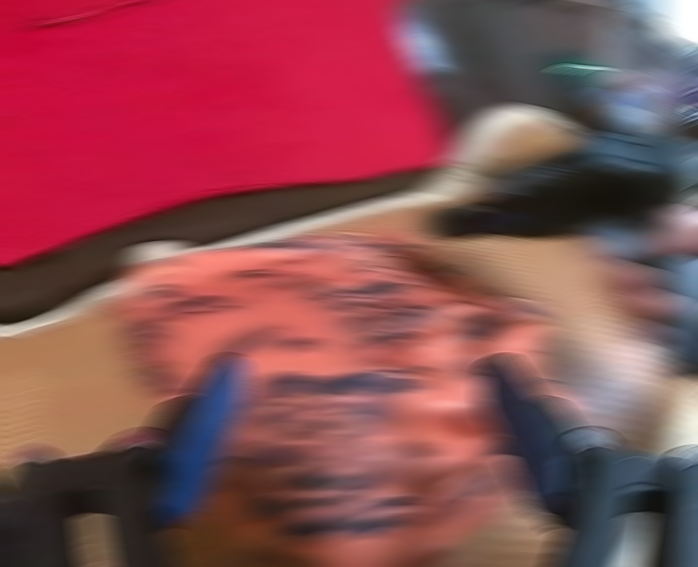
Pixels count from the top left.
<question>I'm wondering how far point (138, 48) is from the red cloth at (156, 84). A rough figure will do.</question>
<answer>0.07 m</answer>
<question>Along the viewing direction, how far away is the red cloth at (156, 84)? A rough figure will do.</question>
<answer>0.46 m</answer>
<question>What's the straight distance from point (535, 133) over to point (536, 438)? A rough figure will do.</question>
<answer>0.76 m</answer>
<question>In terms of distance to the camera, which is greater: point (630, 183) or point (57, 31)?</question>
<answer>point (57, 31)</answer>
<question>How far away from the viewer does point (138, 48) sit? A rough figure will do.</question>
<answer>0.43 m</answer>
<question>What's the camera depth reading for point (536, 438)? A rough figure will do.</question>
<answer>0.08 m</answer>
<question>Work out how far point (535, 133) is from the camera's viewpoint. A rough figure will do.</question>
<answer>0.68 m</answer>
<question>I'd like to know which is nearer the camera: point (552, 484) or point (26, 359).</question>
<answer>point (552, 484)</answer>
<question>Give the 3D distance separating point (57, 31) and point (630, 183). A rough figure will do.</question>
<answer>0.68 m</answer>
